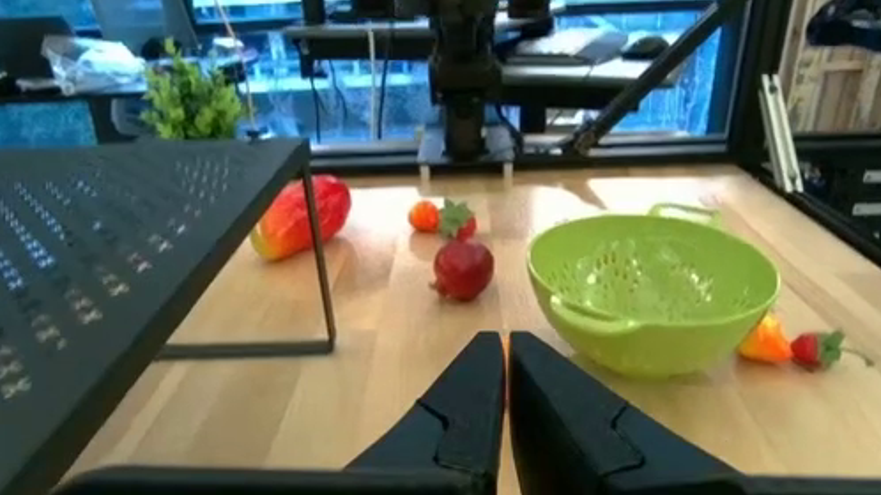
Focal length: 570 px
Operator: What lateral offset separates the bowl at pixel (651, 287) from the gripper's fingertips? I need it in centimeters. Leave out the unit. Count right as positive.
Robot: 12.9
Operator: Would the bowl remain out ahead of the end effector after it moves 10 centimetres forward?
Robot: Yes.
